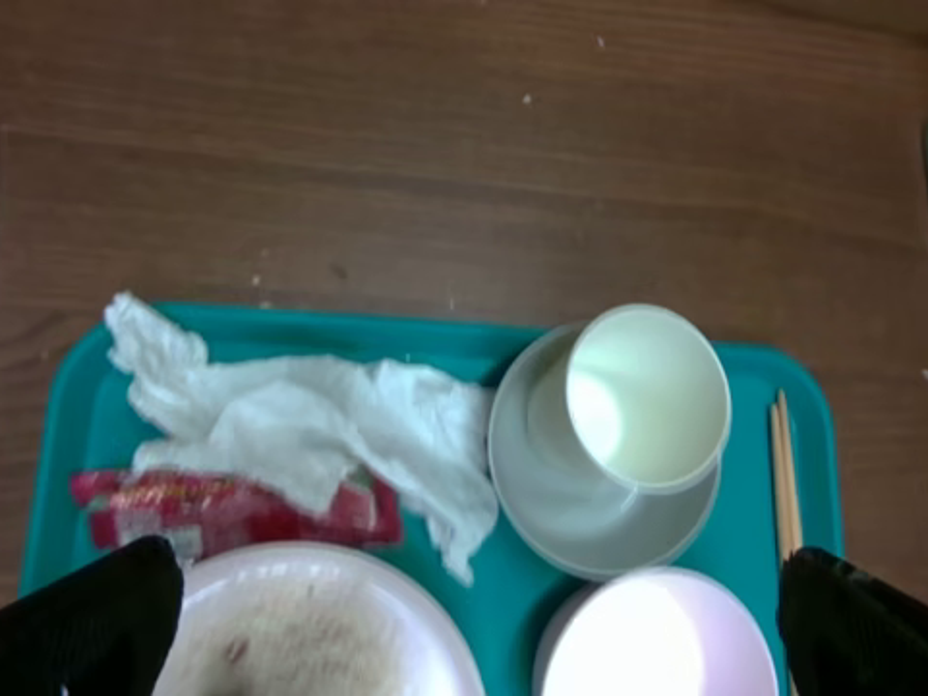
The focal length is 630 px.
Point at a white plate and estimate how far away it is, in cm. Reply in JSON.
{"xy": [285, 598], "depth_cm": 29.1}
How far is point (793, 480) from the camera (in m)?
0.37
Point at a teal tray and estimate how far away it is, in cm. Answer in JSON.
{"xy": [501, 609], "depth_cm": 31.8}
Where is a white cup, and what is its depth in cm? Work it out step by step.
Pixel: (629, 403)
Opposite edges: (551, 368), (730, 426)
Apparent span = sqrt((730 - 551)**2 + (426 - 368)**2) = 188 px
Physical span ~ 8.0 cm
Depth = focal length * physical span / apparent span = 630 * 8.0 / 188 = 26.8 cm
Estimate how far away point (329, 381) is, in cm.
29.4
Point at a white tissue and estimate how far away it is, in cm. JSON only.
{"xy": [281, 418], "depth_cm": 27.5}
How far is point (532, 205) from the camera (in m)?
0.36
